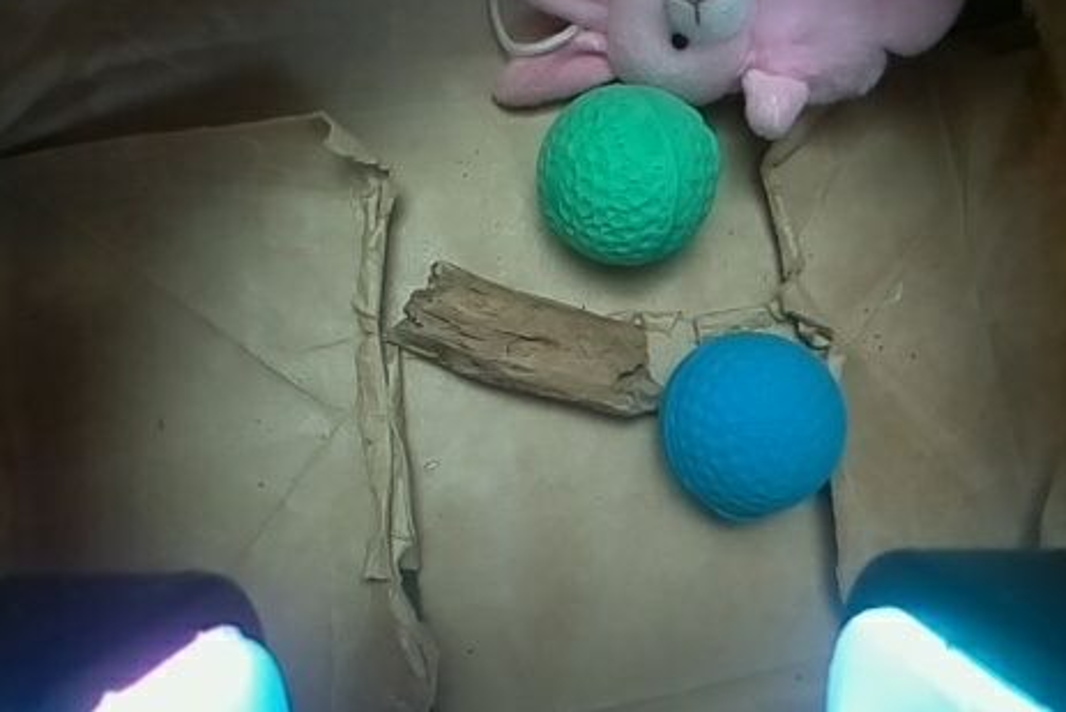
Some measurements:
Give me the depth of the green ball located at column 629, row 176. Answer in a sentence.
The distance from the camera to the green ball located at column 629, row 176 is 15.3 centimeters.
how wide the blue ball located at column 751, row 427 is? Answer in a sentence.
Width-wise, the blue ball located at column 751, row 427 comes in at 3.9 centimeters.
Where along the depth axis is the pink toy rabbit located at column 721, row 5, counting from the camera? Answer in a sentence.
The pink toy rabbit located at column 721, row 5 lies at roughly 15.5 centimeters from the camera.
At what distance from the camera does the blue ball located at column 751, row 427 appear? Answer in a sentence.
From the viewpoint of this photo, the blue ball located at column 751, row 427 is 15.6 centimeters away.
